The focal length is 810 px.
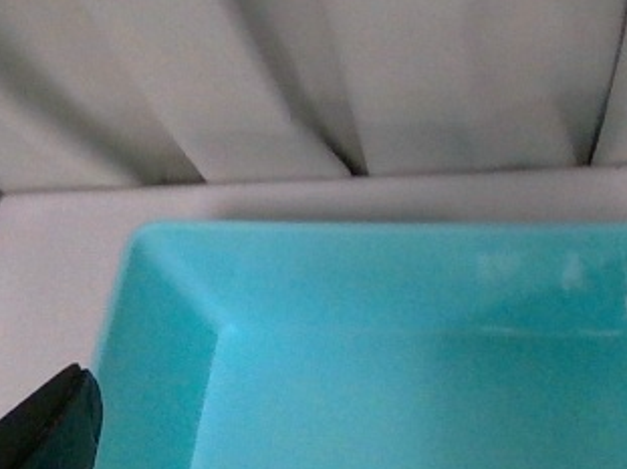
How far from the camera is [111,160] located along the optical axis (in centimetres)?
48.7

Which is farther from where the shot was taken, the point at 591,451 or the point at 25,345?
the point at 25,345

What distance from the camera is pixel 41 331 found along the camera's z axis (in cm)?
47.4

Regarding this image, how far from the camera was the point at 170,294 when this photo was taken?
398 millimetres

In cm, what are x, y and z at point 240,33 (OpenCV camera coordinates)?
(-3.1, -8.7, 34.5)

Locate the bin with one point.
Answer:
(154, 375)

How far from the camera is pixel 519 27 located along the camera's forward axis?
13.36 inches

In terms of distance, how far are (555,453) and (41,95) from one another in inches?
12.57

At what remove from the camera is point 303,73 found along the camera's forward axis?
0.39 m

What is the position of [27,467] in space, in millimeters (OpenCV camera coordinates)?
(-29, 23, 82)

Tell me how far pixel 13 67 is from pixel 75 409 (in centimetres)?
35.7

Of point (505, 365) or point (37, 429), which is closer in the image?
point (37, 429)

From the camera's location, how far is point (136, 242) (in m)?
0.37

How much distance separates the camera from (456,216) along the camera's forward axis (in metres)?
0.45

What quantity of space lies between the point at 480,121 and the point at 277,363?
0.17 meters

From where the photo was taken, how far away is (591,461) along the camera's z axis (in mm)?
370

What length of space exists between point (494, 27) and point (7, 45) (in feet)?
0.77
